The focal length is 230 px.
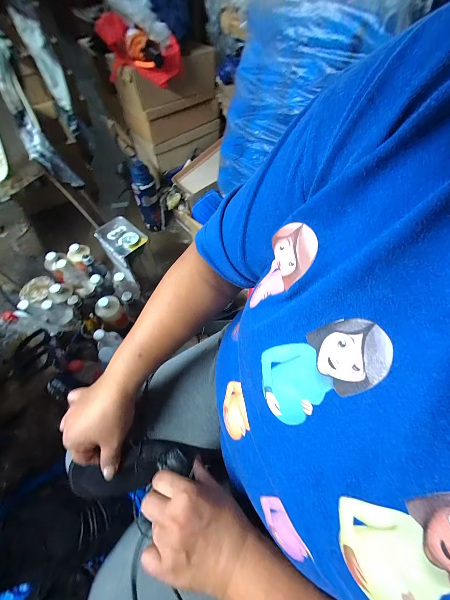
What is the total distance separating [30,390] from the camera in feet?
1.412

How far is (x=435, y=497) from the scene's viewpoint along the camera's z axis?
0.372 feet

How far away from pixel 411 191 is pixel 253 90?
0.635 meters

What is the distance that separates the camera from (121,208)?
110.0 centimetres

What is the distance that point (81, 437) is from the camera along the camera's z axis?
25.7cm

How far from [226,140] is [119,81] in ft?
1.325

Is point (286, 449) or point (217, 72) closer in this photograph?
point (286, 449)

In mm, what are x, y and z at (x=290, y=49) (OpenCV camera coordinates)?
(129, -492, 455)

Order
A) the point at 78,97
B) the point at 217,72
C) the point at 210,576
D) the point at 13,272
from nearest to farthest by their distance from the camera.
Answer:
the point at 210,576
the point at 217,72
the point at 13,272
the point at 78,97

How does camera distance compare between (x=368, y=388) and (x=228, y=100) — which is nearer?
(x=368, y=388)

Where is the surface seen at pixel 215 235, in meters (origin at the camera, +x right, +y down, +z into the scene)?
(-0.011, -0.071, 0.257)

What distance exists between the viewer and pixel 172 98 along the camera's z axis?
2.536ft

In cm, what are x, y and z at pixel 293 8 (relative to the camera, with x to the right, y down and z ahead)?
(12.4, -52.9, 42.0)

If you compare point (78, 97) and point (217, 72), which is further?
point (78, 97)

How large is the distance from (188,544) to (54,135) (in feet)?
4.201

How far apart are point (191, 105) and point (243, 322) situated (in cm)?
96.8

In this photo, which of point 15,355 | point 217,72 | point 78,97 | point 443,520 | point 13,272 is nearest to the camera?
point 443,520

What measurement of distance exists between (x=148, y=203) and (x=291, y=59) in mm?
658

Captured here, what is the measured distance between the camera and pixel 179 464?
0.998 feet

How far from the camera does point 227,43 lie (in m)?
0.779

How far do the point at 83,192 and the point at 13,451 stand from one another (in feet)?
2.579

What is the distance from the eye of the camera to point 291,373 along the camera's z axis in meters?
0.158

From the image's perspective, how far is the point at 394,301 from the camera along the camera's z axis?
0.126 m
